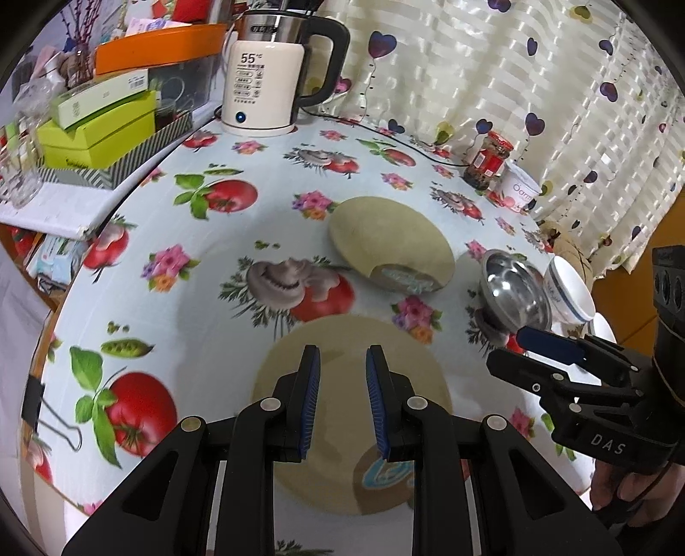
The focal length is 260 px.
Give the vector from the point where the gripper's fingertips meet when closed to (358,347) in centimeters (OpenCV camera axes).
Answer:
(1.5, 1.2, 7.4)

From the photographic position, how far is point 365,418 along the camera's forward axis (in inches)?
7.05

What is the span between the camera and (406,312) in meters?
0.250

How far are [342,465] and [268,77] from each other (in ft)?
1.607

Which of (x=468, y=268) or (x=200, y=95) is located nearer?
(x=468, y=268)

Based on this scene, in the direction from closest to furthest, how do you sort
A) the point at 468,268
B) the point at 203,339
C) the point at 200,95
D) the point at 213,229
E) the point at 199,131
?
the point at 203,339
the point at 213,229
the point at 468,268
the point at 199,131
the point at 200,95

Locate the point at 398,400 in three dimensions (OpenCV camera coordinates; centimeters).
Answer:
(1.9, 3.7, 8.0)

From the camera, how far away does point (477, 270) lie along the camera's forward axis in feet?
1.057

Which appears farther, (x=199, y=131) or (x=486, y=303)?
(x=199, y=131)

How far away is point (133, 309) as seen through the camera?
0.176 meters

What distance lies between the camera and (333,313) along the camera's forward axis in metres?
0.229

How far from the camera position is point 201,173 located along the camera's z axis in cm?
29.4

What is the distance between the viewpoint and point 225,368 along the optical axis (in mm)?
177

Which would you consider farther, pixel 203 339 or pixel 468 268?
pixel 468 268

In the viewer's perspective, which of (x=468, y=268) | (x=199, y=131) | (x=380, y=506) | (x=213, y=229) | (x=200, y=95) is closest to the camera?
(x=380, y=506)

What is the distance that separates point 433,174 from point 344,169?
0.686 ft

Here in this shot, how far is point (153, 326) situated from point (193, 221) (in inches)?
4.92

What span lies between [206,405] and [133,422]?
0.212ft

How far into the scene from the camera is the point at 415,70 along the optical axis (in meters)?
0.389

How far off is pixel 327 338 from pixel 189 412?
0.394ft

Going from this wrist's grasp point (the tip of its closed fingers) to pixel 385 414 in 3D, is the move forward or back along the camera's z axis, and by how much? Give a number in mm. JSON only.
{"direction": "back", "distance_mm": 57}

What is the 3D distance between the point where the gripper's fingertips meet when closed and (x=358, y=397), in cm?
7.6

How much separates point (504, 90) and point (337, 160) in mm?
460

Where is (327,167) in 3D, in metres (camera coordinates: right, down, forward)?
(-0.020, -0.180, 0.368)

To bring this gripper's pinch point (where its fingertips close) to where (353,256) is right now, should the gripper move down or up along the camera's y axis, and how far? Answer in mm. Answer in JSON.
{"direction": "up", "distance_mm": 64}

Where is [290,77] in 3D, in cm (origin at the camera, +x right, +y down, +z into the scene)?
(-8.1, -34.1, 32.3)

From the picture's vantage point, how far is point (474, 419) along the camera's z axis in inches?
7.87
